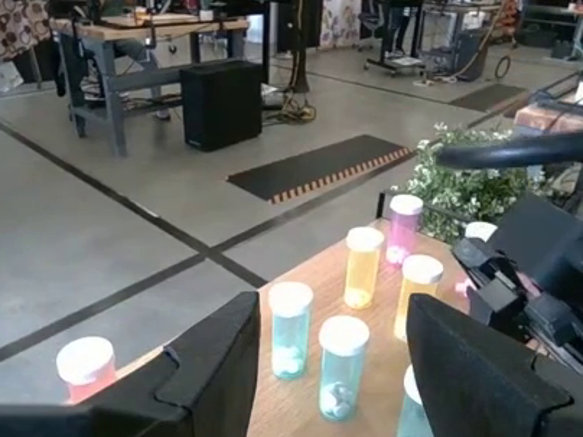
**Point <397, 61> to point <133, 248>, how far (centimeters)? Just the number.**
429

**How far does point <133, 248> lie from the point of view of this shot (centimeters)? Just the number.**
222

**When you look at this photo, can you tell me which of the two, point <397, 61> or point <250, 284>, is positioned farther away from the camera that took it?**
point <397, 61>

